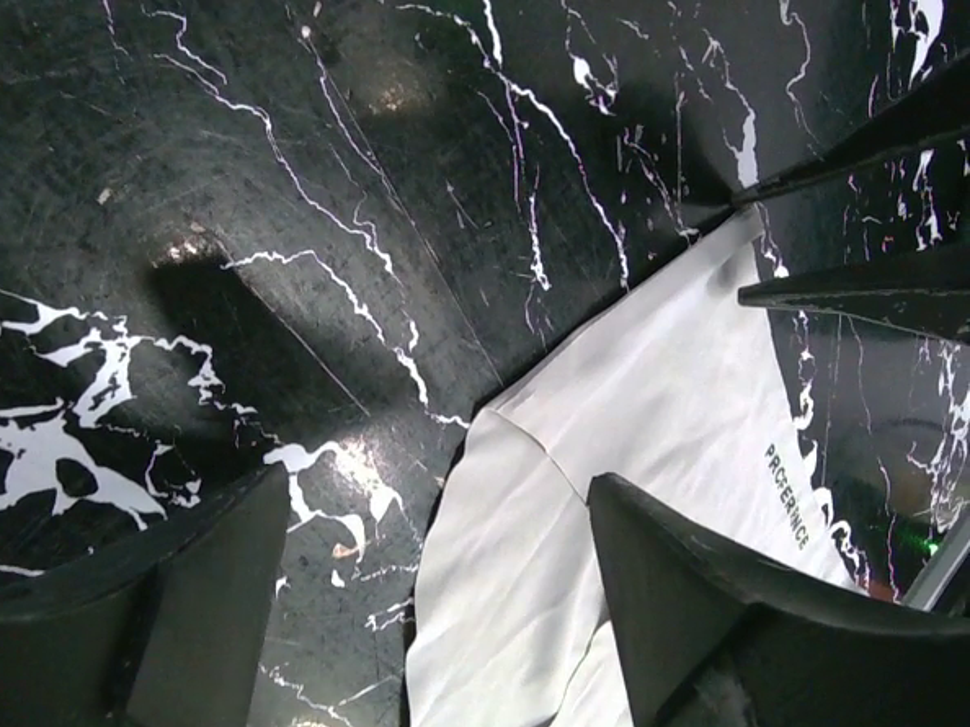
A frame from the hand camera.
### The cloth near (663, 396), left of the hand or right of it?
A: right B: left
A

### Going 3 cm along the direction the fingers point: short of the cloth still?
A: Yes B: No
A

